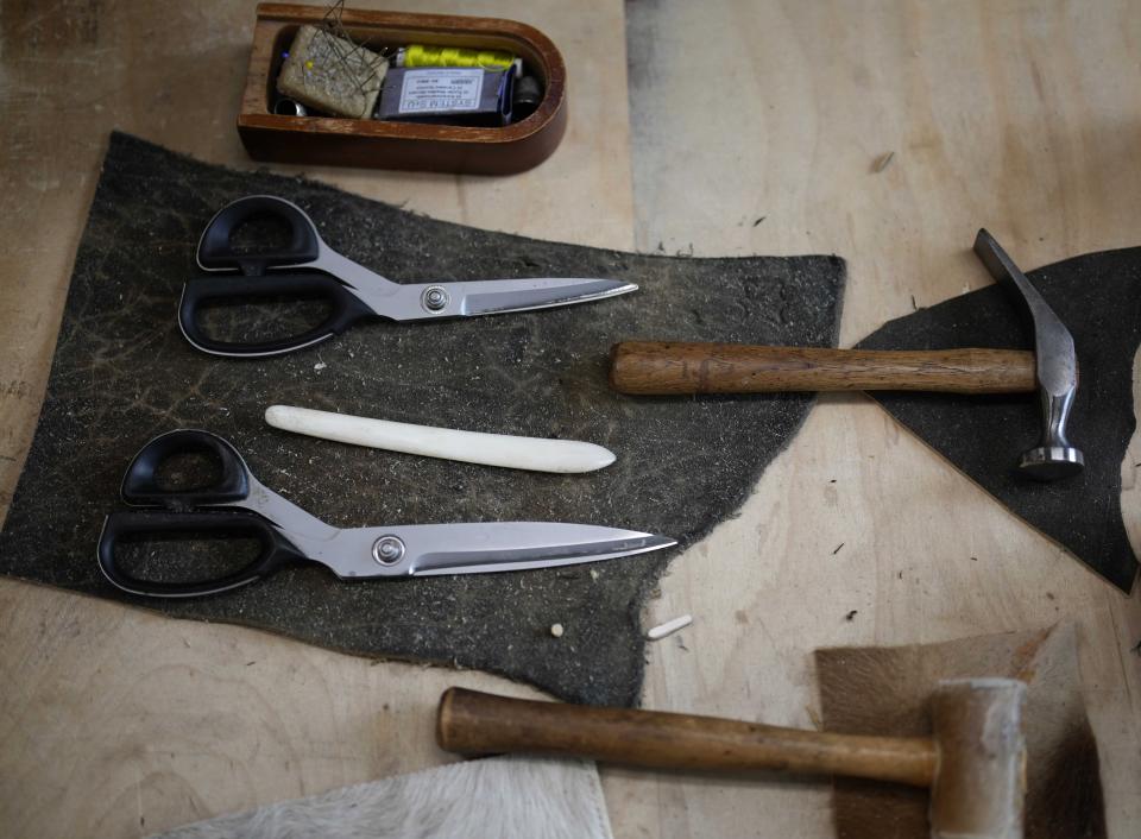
which one is more distant the wooden mallet @ x=688, y=740 or the thread spool @ x=453, y=57 -> the thread spool
Tell me the distance between the camera and the point at x=181, y=175. -> 34.8 in
Calculate the distance from the thread spool @ x=453, y=57 to the white bone folder @ x=443, y=441. -> 9.1 in
